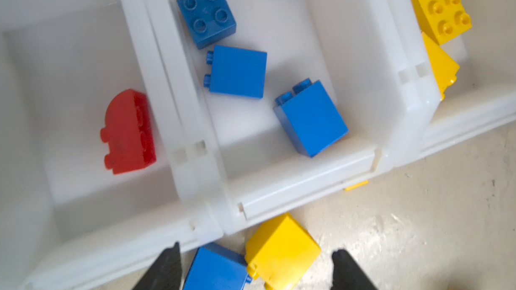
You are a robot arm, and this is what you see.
1. On which side of the small yellow brick at pixel (444, 19), left or right as the camera sees it, should a brace go so it doesn't tip when the gripper pushes it sideways?
Options: left | right
right
2. If you cut the photo vertically between the small yellow brick at pixel (444, 19) and the blue brick at pixel (205, 9), would the blue brick at pixel (205, 9) be on the right-hand piece?
Options: yes | no
no
